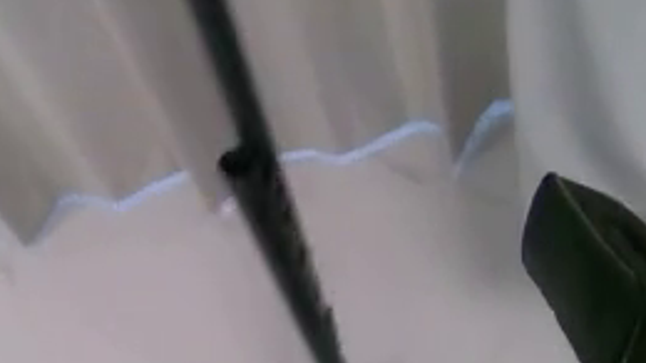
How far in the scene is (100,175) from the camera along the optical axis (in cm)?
148.4

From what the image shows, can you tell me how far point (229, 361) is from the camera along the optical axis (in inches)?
50.45

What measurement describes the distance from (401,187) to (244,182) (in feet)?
3.14

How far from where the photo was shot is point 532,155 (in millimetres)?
730

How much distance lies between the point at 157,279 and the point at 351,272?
34.2 centimetres

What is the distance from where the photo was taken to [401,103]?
1.45m

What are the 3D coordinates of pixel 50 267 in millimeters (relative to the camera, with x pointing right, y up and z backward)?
(-516, -164, -1469)

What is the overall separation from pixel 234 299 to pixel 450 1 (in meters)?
0.57

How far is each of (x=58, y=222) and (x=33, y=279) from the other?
0.444 feet

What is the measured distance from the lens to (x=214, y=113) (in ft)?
4.49

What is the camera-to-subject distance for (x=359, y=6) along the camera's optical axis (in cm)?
126.2

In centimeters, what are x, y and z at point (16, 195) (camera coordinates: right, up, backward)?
(-58.1, -2.6, -145.9)

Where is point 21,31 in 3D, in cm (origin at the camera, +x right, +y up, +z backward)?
(-46.6, 23.5, -120.1)

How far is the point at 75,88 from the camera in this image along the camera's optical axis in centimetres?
131.2

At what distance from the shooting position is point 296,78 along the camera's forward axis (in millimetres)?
1364

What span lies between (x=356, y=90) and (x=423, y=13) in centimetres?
20.6

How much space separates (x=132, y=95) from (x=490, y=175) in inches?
23.97

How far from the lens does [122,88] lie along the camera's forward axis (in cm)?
133.2
